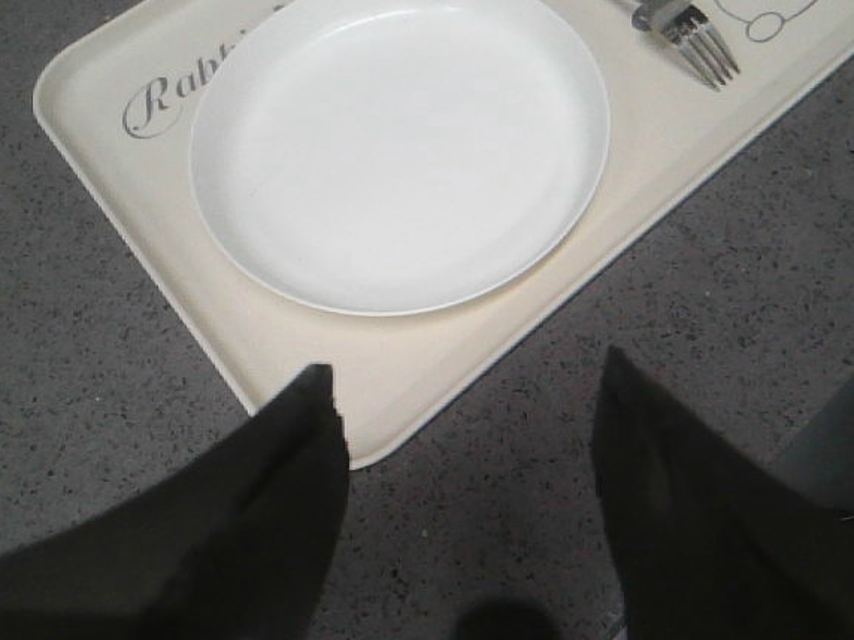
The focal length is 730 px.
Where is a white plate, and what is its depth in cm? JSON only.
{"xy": [400, 143], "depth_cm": 33.7}
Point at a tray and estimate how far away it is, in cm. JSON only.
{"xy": [114, 99], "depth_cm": 36.8}
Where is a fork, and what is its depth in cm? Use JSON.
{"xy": [665, 14], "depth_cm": 34.8}
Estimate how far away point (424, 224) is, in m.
0.316
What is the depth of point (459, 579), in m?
0.252
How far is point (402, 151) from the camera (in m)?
0.335
